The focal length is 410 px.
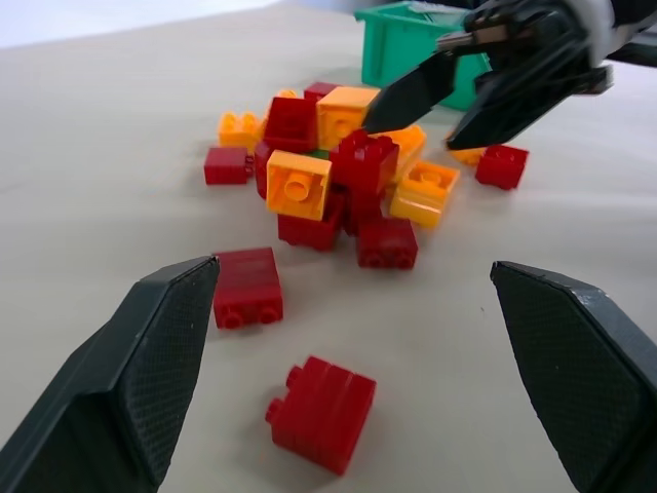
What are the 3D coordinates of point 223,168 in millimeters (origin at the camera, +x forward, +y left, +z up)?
(272, 71, 53)

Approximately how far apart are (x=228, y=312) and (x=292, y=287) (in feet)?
0.130

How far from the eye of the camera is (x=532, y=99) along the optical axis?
17.8cm

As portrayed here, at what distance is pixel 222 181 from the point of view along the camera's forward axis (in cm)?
27.6

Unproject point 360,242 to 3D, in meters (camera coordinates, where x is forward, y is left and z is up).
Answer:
(0.216, -0.017, 0.003)

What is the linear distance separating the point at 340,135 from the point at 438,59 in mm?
75

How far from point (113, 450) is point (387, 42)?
0.477 meters

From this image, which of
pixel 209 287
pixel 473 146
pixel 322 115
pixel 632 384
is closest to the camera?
pixel 632 384

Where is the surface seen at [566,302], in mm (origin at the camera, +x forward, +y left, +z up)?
(73, -43, -10)

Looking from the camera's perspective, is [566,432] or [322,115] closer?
[566,432]

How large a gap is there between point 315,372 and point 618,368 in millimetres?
106

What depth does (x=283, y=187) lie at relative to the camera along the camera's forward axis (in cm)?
20.7

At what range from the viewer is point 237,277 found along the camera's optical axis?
0.188 meters

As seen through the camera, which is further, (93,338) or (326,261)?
(326,261)

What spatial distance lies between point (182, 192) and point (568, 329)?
245mm

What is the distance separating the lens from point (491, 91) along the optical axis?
0.581 ft

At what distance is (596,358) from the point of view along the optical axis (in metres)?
0.065

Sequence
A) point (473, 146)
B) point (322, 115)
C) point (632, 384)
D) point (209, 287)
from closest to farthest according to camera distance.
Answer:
point (632, 384) < point (209, 287) < point (473, 146) < point (322, 115)

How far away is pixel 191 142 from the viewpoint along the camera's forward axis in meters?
0.321

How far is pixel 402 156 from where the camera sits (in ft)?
0.862

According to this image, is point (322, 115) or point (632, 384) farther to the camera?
point (322, 115)

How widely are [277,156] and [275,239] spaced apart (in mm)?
51

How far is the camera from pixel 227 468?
135 mm
